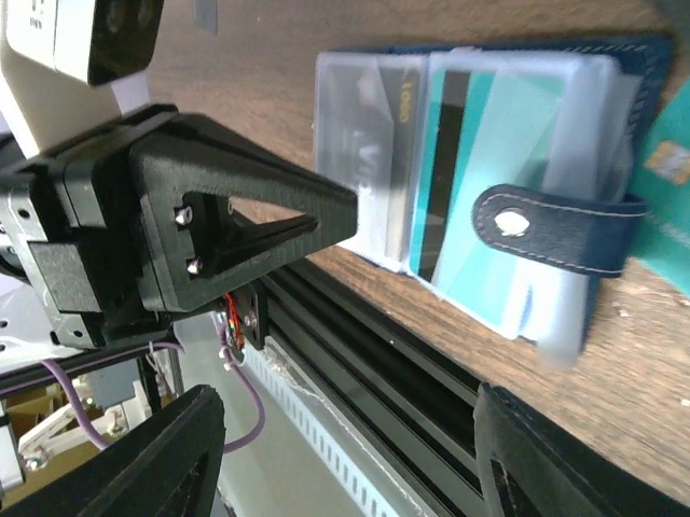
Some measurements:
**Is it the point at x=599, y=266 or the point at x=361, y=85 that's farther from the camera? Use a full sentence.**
Comparing how far the point at x=599, y=266 and the point at x=361, y=85 are from the camera, the farther is the point at x=361, y=85.

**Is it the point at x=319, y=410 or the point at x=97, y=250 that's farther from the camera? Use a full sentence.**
Comparing how far the point at x=319, y=410 and the point at x=97, y=250 are from the camera, the farther is the point at x=319, y=410.

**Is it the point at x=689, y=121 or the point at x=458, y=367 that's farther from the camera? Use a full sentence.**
Comparing how far the point at x=689, y=121 and the point at x=458, y=367 are from the camera, the farther is the point at x=458, y=367.

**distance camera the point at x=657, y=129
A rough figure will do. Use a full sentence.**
The depth of the point at x=657, y=129 is 11cm.

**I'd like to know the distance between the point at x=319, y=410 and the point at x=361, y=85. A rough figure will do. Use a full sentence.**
The Euclidean distance from the point at x=319, y=410 to the point at x=361, y=85 measures 24cm.

